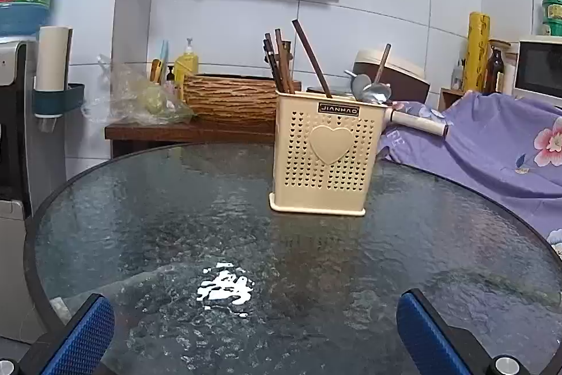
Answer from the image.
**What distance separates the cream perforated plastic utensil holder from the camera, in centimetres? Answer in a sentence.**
The cream perforated plastic utensil holder sits about 45.4 cm away.

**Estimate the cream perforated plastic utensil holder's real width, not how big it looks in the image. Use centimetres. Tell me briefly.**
I'd say 13.6 cm.

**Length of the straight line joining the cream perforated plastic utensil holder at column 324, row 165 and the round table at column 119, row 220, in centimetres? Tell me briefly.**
26.8 cm or so.

